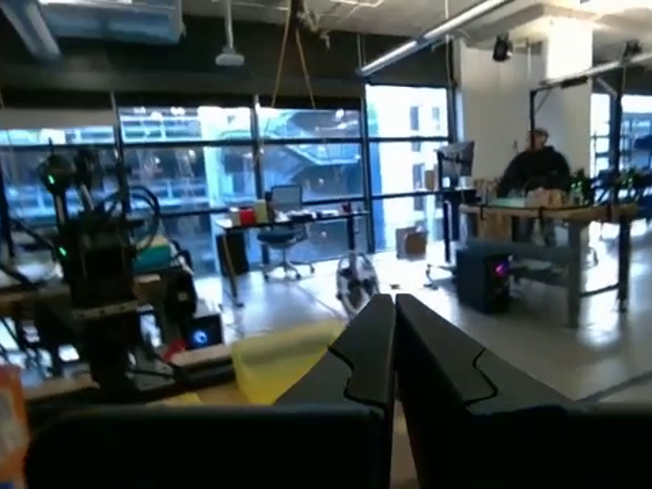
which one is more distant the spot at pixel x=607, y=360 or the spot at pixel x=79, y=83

For the spot at pixel x=607, y=360 versus the spot at pixel x=79, y=83, the deeper object is the spot at pixel x=79, y=83.

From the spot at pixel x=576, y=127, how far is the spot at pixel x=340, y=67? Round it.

The vector from the spot at pixel x=576, y=127 to the spot at pixel x=340, y=67 has a length of 2.6 m.

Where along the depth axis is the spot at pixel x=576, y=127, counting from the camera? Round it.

The scene depth at the spot at pixel x=576, y=127 is 4.4 m.

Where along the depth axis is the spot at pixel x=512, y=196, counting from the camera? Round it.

From where the picture was taken, the spot at pixel x=512, y=196 is about 3.6 m away.

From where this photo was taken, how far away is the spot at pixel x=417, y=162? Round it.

In this image, the depth of the spot at pixel x=417, y=162 is roughly 5.0 m.

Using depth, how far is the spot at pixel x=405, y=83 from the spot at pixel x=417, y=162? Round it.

The distance of the spot at pixel x=405, y=83 from the spot at pixel x=417, y=162 is about 0.9 m.

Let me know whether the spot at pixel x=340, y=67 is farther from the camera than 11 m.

No.

